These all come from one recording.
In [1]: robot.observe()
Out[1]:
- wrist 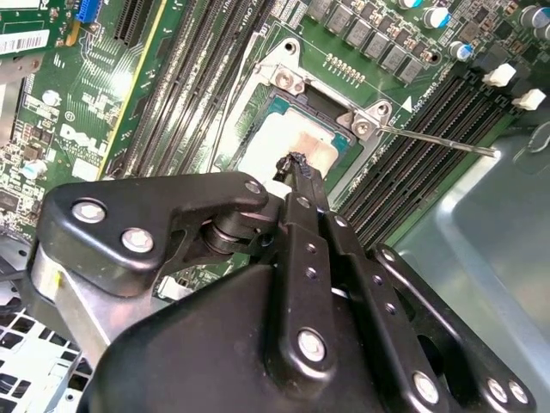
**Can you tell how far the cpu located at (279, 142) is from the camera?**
That's 0.177 metres.

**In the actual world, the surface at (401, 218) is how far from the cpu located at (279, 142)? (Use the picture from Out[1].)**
The distance is about 0.090 metres.

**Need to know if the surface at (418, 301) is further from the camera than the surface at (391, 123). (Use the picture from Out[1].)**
no

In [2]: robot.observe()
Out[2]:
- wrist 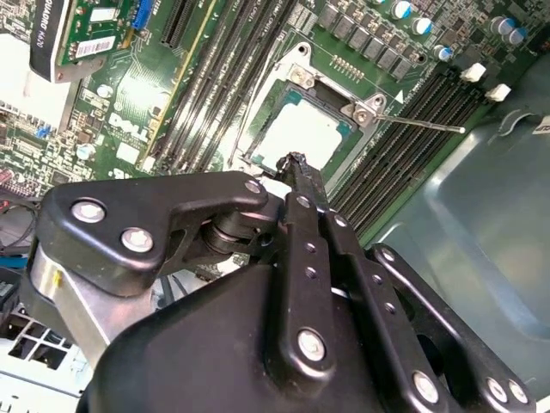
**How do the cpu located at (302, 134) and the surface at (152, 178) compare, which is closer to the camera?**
It's the surface at (152, 178).

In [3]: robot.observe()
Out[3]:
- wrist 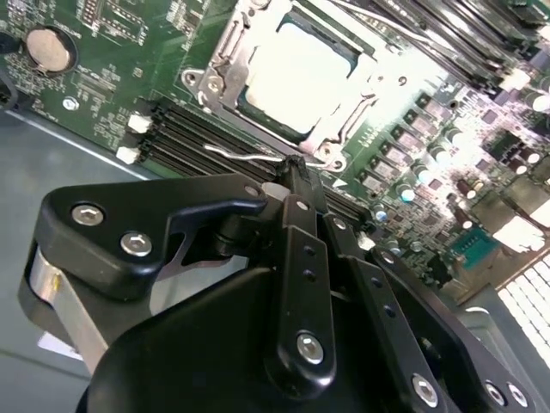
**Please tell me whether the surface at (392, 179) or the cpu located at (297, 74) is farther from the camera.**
That's the surface at (392, 179).

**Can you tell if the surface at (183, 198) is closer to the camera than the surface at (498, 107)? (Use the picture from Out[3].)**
yes

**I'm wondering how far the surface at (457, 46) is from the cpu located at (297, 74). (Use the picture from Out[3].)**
Roughly 0.079 metres.

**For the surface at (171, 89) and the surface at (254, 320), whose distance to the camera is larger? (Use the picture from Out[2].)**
My answer is the surface at (171, 89).

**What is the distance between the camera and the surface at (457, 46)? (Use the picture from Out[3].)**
I'd estimate 0.165 metres.

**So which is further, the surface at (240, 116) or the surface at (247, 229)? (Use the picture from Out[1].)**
The surface at (240, 116), it's more distant.

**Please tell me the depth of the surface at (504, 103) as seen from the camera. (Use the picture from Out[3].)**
Looks like 0.181 metres.

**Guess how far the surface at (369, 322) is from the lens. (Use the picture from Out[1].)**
I'd say 0.083 metres.

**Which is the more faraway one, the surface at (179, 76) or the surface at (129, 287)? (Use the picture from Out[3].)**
Looks like the surface at (179, 76).

